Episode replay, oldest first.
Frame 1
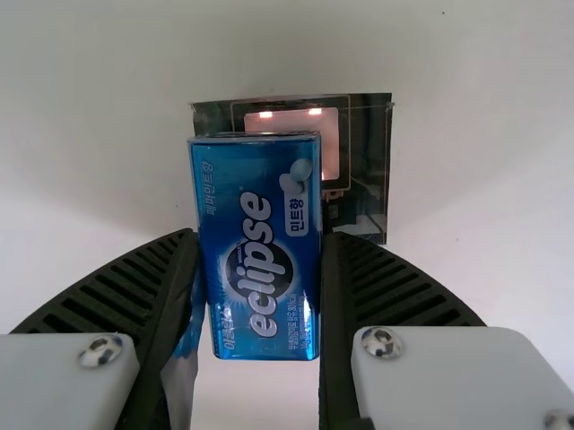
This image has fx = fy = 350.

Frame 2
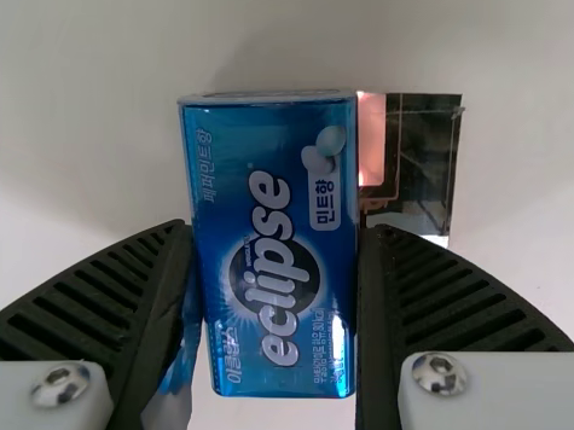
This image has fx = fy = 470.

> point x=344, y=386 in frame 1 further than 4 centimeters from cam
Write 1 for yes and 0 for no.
1
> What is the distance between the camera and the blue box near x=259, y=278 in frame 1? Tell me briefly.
Estimated at 11.0 centimeters.
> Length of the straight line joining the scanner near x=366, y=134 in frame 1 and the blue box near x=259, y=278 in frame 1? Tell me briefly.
Estimated: 6.3 centimeters.
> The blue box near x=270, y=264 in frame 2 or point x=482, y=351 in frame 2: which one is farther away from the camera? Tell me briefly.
The blue box near x=270, y=264 in frame 2 lies farther out.
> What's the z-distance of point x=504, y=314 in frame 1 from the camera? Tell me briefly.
About 15.5 centimeters from the camera.
